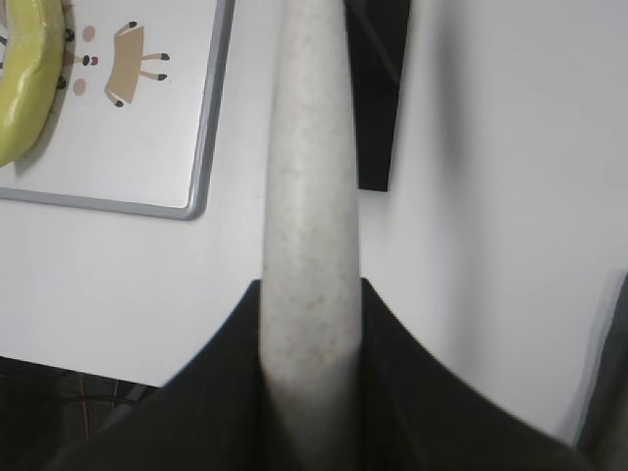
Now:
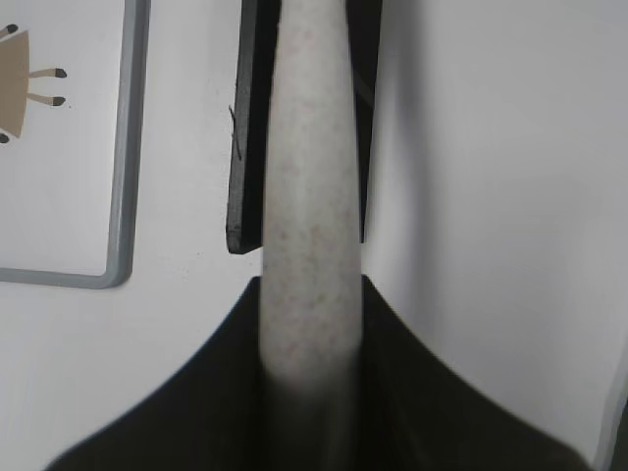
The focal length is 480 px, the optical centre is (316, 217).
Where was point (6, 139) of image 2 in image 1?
[121, 104]
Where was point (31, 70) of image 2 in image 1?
[144, 54]
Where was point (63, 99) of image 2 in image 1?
[165, 76]
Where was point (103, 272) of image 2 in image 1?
[184, 205]
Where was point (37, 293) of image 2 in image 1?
[132, 222]
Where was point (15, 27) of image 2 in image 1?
[135, 23]
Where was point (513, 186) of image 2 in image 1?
[512, 148]
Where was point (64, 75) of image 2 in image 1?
[167, 58]
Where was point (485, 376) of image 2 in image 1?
[486, 303]
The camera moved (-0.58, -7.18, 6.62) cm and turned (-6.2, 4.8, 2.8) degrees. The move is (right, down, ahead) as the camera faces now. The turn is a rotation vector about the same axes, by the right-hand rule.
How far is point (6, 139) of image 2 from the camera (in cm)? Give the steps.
Match in image 1: (121, 104)
Lens distortion: small
Corrected for the turn = (121, 104) rotated by (6.2, -4.8, -2.8) degrees = (58, 53)
Shift in y = 53 - 139 = -86 px
Pixels from centre = 53 - 217 = -164 px
Depth = (focal length * move down - pixels from centre * move ahead) / shift = (480 * (-7.18) - (-164) * 6.62) / (-86) = (-3446.4 - (-1085.68)) / (-86) = -2360.72 / (-86) = 27.5 cm
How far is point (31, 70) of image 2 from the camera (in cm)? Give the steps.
Match in image 1: (144, 54)
Lens distortion: small
Corrected for the turn = (144, 54) rotated by (6.2, -4.8, -2.8) degrees = (78, -3)
Shift in y = -3 - 70 = -73 px
Pixels from centre = -3 - 217 = -220 px
Depth = (focal length * move down - pixels from centre * move ahead) / shift = (480 * (-7.18) - (-220) * 6.62) / (-73) = (-3446.4 - (-1456.4)) / (-73) = -1990 / (-73) = 27.3 cm
